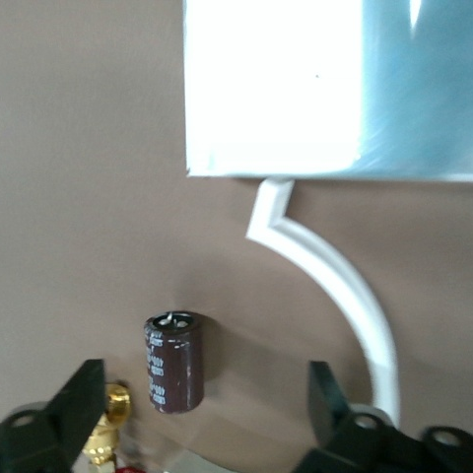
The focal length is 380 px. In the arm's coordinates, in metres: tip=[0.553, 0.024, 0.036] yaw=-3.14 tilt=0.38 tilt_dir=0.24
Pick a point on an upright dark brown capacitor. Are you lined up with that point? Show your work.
Upright dark brown capacitor: pixel (174, 362)
Where the gripper would land: (238, 345)
Error right in the image ≈ -0.022 m
Error up in the image ≈ 0.001 m
Image right, in the arm's axes = (cos(yaw), sin(yaw)) = (cos(-3.14), sin(-3.14)) = (-1.000, -0.002)
Image up, in the arm's axes = (-sin(yaw), cos(yaw)) = (0.002, -1.000)
Move = error right * image right + error up * image up = -0.022 * (-1.000, -0.002) + 0.001 * (0.002, -1.000) = (0.022, -0.001) m
Target = tip + move = (0.553, 0.024) + (0.022, -0.001) = (0.575, 0.023) m
Length of the move = sqrt(0.022^2 + (-0.001)^2) = 0.022 m
Lined up (within 0.02 m)? 0.022 >= 0.02, so no
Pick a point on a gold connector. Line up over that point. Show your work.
Gold connector: pixel (109, 434)
Where the gripper would land: (238, 345)
Error right in the image ≈ -0.078 m
Error up in the image ≈ -0.063 m
Image right, in the arm's axes = (cos(yaw), sin(yaw)) = (cos(-3.14), sin(-3.14)) = (-1.000, -0.002)
Image up, in the arm's axes = (-sin(yaw), cos(yaw)) = (0.002, -1.000)
Move = error right * image right + error up * image up = -0.078 * (-1.000, -0.002) + (-0.063) * (0.002, -1.000) = (0.078, 0.063) m
Target = tip + move = (0.553, 0.024) + (0.078, 0.063) = (0.631, 0.087) m
Length of the move = sqrt(0.078^2 + 0.063^2) = 0.100 m
Lined up to begin with (within 0.02 m)? 0.100 >= 0.02, so no
